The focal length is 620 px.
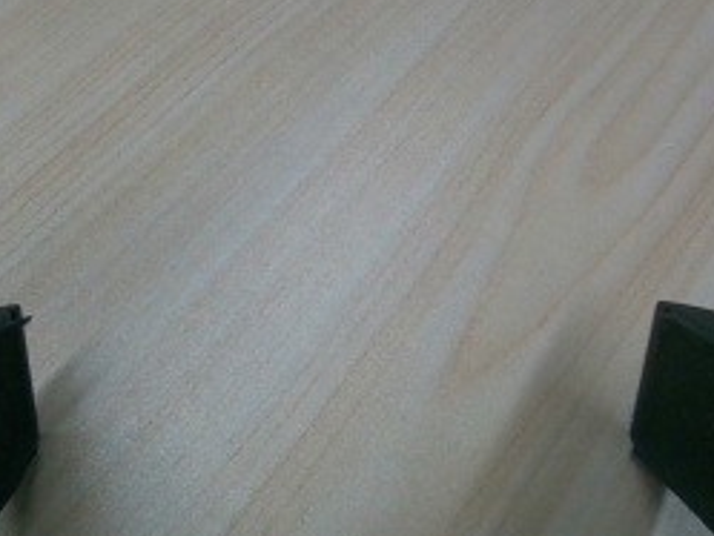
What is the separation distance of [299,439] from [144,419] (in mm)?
24

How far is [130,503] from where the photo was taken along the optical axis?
8.8 cm

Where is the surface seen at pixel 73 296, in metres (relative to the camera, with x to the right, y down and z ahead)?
(-0.049, 0.005, 0.103)

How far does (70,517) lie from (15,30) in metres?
0.108

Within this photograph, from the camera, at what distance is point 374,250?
114 mm

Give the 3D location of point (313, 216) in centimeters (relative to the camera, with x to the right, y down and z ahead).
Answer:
(-0.8, -1.0, 11.6)

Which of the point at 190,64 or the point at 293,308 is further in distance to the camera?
the point at 190,64

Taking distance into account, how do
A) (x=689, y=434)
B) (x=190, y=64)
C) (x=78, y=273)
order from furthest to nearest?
(x=190, y=64), (x=78, y=273), (x=689, y=434)

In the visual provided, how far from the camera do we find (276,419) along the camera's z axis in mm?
97

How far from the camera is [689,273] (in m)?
0.119

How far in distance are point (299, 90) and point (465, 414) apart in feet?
0.244

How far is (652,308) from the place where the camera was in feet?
0.377

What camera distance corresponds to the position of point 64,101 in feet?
0.406

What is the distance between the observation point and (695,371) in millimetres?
80

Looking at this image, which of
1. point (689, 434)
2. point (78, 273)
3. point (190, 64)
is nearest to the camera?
point (689, 434)

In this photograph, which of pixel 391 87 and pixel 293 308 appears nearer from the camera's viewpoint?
pixel 293 308

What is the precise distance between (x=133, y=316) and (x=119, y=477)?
0.027 meters

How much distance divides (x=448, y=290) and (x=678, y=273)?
42 millimetres

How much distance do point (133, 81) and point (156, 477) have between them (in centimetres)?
8.3

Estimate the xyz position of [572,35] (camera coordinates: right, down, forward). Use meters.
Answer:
(0.048, -0.053, 0.149)

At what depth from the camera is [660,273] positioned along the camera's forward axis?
0.119 m

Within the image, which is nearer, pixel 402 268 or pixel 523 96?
pixel 402 268

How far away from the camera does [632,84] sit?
0.469 ft
